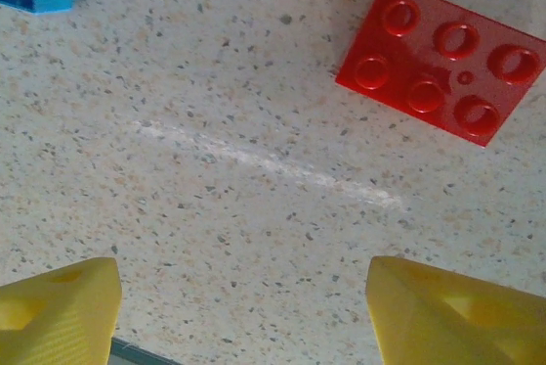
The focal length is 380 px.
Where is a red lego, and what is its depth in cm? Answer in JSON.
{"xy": [432, 59], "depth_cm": 10.4}
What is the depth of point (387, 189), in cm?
14.2
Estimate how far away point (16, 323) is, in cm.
7.2
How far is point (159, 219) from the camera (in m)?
0.18
